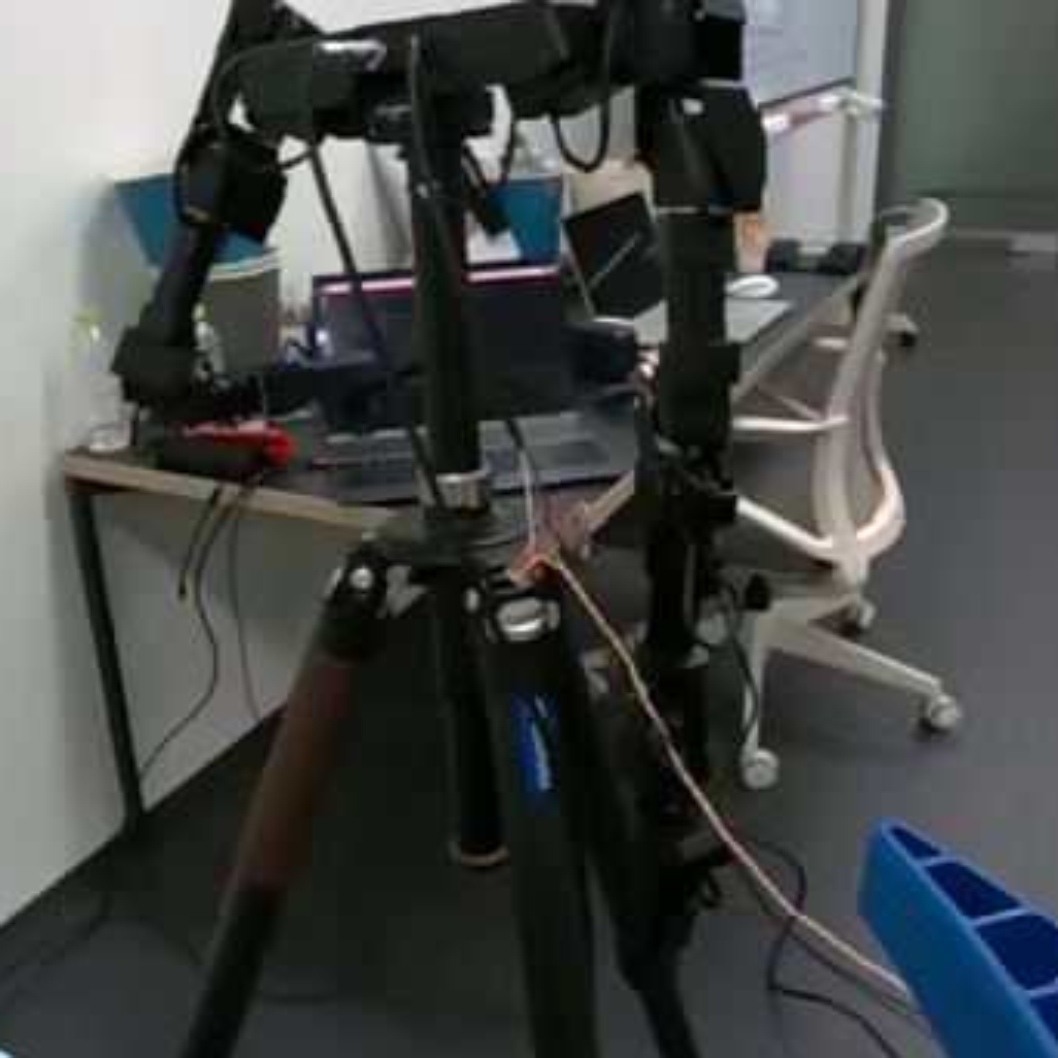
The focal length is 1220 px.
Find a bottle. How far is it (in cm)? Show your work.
Position in the image: (94, 400)
Opposite edges: (92, 309), (108, 453)
Size in the image = √((108 − 92)² + (453 − 309)²) = 145 px
Real size ≈ 21.3 cm
Depth = focal length × real size ÷ size in the image = 1220 × 21.3 ÷ 145 = 179.2 cm
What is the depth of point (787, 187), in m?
4.293
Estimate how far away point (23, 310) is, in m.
1.698
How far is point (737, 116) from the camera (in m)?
0.586
